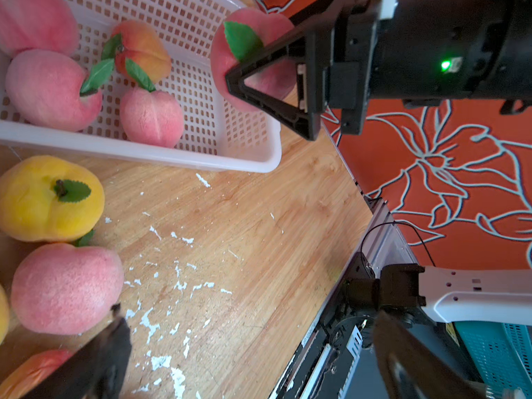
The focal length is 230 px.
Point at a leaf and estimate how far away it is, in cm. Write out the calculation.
Location: (244, 41)
Edges: (228, 45), (252, 29)
Size in the image = √((252 − 228)² + (45 − 29)²) = 29 px
Actual size ≈ 2.0 cm
Depth = focal length × actual size / size in the image = 230 × 2.0 / 29 = 15.9 cm
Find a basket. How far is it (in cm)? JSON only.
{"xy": [246, 145], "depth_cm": 35.1}
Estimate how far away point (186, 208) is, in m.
0.33
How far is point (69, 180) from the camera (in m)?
0.20
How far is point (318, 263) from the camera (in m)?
0.45
